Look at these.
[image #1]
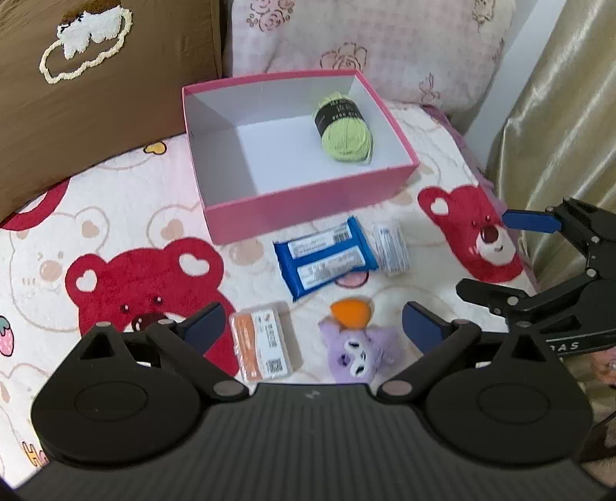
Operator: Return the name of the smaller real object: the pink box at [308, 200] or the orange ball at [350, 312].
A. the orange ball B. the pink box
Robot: A
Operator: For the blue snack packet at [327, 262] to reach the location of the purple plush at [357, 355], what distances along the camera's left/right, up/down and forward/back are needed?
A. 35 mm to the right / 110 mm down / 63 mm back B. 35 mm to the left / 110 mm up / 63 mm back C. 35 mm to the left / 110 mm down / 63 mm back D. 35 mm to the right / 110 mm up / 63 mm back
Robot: A
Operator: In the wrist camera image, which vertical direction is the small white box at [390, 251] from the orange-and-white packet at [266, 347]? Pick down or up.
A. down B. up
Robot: B
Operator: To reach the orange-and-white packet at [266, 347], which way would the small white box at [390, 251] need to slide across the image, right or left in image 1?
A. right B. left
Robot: B
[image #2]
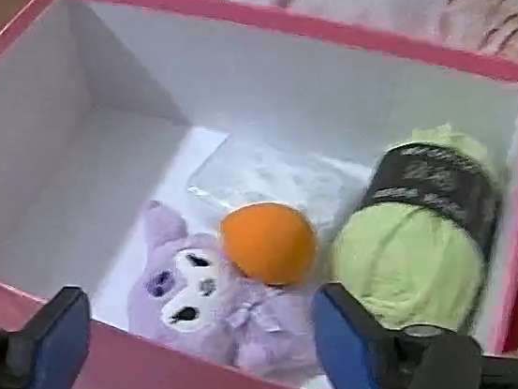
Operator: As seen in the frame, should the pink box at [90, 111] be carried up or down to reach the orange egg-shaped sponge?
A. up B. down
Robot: B
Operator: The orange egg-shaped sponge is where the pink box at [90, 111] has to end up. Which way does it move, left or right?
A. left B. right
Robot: B
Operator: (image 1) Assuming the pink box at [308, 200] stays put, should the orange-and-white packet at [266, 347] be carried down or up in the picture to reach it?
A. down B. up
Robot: B
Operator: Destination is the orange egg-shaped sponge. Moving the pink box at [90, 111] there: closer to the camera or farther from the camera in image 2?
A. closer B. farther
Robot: A
